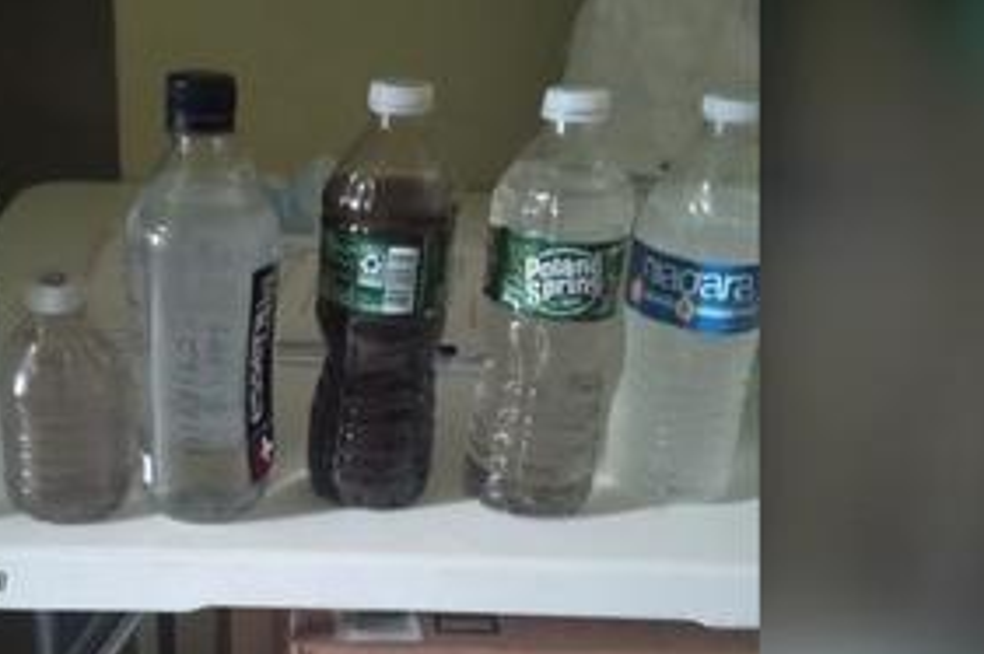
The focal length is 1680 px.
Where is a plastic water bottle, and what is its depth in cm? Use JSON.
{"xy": [208, 309], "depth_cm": 80.6}
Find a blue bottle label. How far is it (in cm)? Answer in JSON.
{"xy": [695, 292], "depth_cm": 77.4}
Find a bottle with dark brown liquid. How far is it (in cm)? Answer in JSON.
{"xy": [383, 306], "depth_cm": 78.9}
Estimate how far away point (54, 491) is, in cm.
80.9
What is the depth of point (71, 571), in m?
0.77
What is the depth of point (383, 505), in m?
0.82
